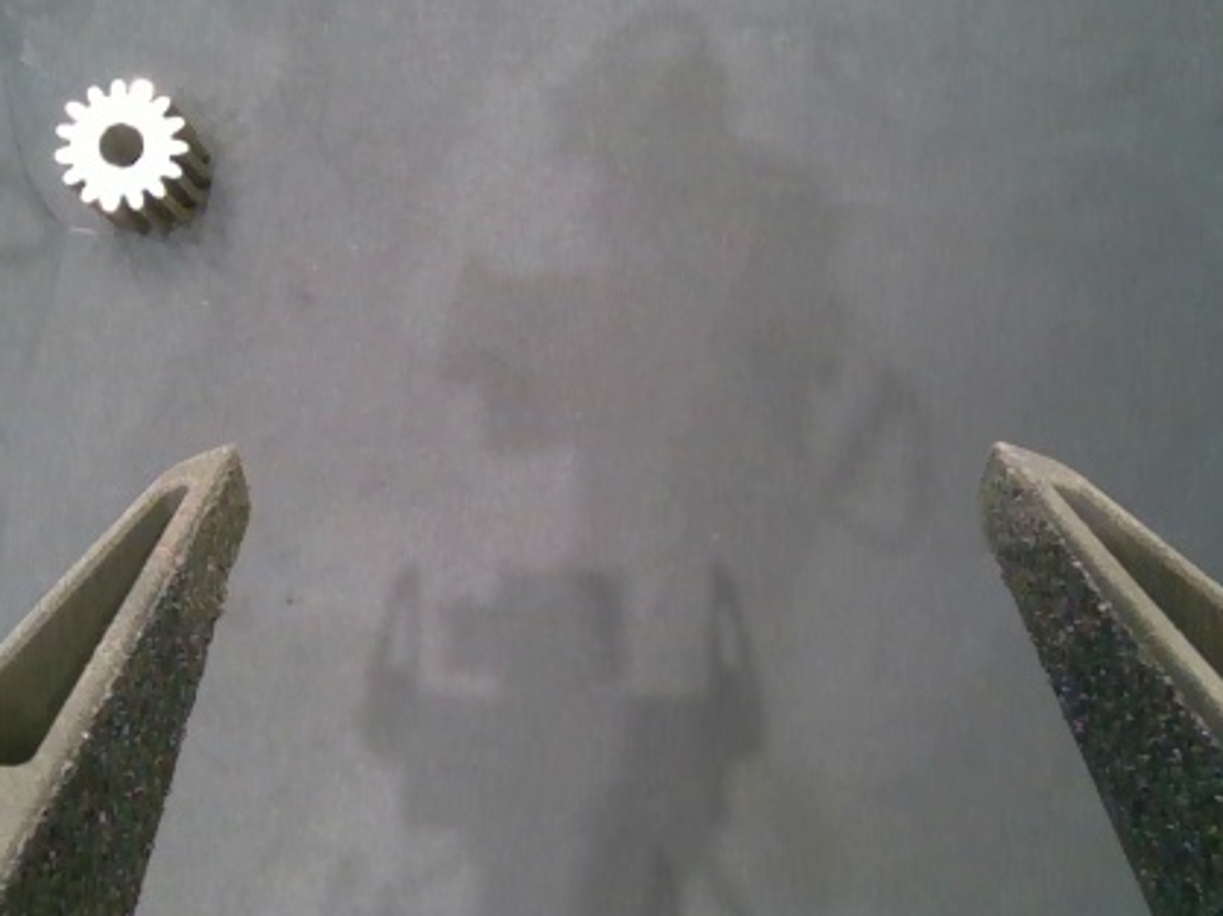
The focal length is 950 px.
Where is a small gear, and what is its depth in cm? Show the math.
Location: (138, 165)
Opposite edges: (82, 199), (183, 118)
Size in pixels = sqrt((183 - 82)**2 + (199 - 118)**2) = 129 px
Actual size ~ 4.1 cm
Distance = focal length * actual size / size in pixels = 950 * 4.1 / 129 = 30.2 cm
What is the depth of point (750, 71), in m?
0.328
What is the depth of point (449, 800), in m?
0.319
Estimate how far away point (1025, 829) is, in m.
0.319
